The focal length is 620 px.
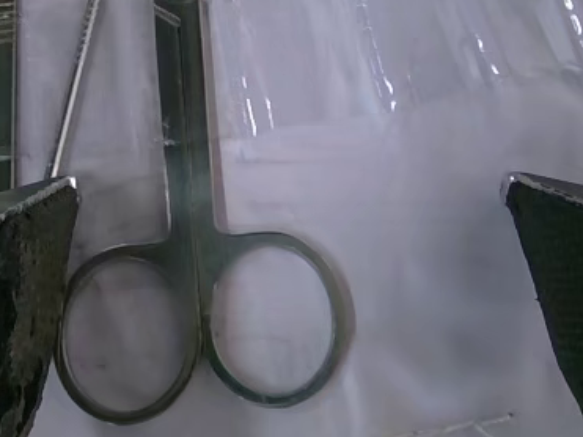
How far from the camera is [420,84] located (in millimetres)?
115

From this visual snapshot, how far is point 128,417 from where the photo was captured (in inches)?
3.93

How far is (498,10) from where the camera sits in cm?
11.9

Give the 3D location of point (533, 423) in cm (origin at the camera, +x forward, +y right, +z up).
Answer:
(10.3, 3.8, -3.2)

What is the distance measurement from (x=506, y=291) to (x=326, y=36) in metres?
0.056

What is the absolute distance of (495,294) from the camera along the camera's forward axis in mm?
109

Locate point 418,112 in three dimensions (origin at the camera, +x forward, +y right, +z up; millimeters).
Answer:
(114, 23, 20)

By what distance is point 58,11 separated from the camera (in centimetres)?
11.4

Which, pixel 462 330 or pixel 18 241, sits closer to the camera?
pixel 18 241

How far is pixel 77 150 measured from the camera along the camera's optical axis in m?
0.108

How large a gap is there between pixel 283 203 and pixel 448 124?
3.4 cm

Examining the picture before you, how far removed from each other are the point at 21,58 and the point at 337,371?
8.1cm

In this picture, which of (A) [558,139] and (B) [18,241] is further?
(A) [558,139]

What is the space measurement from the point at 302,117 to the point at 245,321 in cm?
3.8

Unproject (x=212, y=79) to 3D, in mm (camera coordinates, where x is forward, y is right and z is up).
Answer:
(112, -15, 26)

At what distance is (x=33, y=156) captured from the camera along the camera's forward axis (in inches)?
4.22

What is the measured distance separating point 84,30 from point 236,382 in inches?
2.79

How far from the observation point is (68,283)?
0.103 metres

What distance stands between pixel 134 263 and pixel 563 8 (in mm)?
93

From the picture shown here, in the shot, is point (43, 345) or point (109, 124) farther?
point (109, 124)

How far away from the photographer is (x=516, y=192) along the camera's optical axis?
10.5 cm
